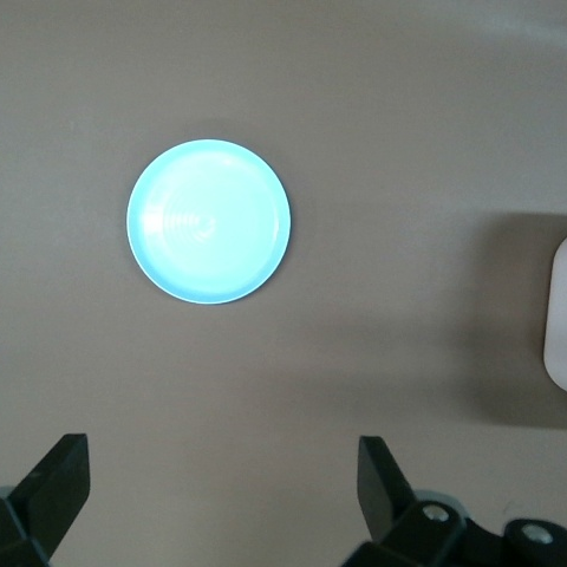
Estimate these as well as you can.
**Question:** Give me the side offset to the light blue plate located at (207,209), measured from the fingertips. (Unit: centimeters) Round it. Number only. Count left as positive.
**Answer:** 4

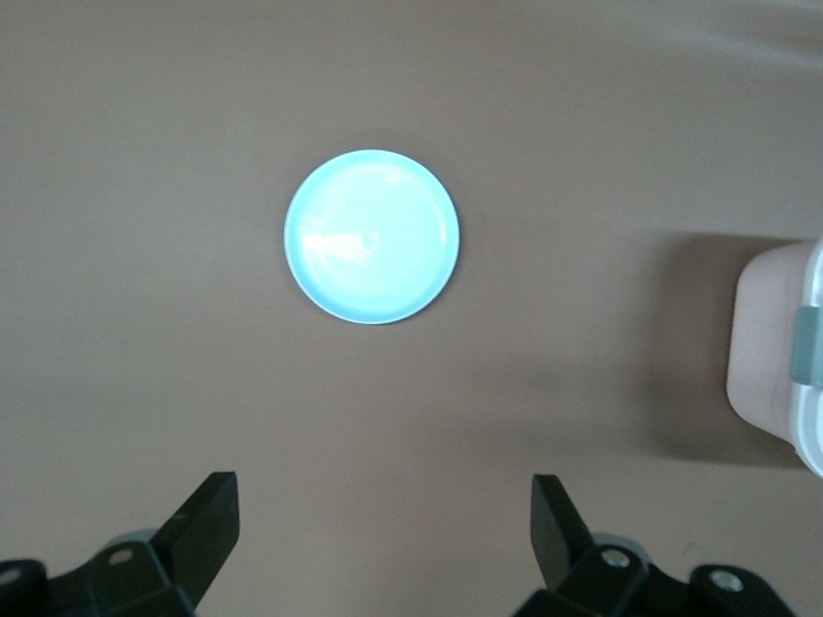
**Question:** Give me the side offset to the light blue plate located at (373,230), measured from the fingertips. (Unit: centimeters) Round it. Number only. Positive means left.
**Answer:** 4

